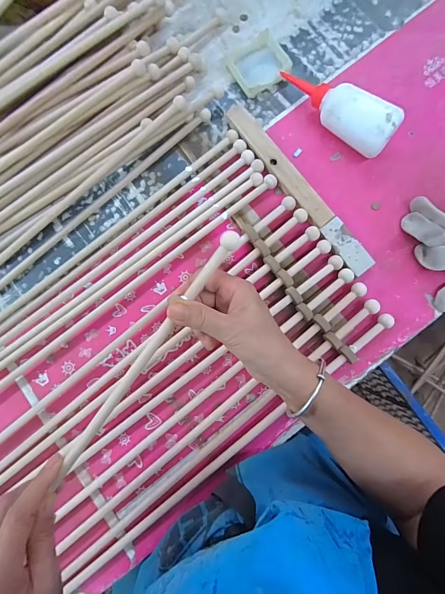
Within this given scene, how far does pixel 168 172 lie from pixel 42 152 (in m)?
0.167

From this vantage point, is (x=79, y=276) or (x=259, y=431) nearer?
(x=259, y=431)

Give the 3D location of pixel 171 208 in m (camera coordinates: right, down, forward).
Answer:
(-0.072, -0.126, 0.443)

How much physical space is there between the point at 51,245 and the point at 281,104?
0.391 m

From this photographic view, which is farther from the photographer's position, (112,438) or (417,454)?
(112,438)

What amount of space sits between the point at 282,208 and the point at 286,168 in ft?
0.193

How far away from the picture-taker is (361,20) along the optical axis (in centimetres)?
46.7

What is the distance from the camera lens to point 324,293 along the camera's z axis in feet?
1.362

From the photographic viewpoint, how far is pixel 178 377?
0.414 m

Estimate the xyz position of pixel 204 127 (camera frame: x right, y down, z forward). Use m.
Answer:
(-0.026, -0.250, 0.461)

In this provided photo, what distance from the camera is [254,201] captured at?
43.8cm

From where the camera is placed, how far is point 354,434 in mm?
286

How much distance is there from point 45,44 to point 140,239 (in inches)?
11.23

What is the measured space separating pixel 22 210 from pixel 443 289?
22.64 inches

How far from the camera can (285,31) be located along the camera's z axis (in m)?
0.471

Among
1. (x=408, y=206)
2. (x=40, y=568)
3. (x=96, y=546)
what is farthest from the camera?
(x=408, y=206)

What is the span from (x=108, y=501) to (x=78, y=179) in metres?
0.433

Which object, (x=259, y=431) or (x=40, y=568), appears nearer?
(x=40, y=568)

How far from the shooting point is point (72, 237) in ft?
1.458

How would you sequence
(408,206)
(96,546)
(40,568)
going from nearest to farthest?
(40,568) < (96,546) < (408,206)

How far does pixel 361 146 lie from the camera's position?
41.4cm

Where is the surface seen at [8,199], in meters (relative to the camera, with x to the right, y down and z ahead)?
(-0.287, -0.131, 0.417)

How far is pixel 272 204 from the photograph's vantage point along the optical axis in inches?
17.47
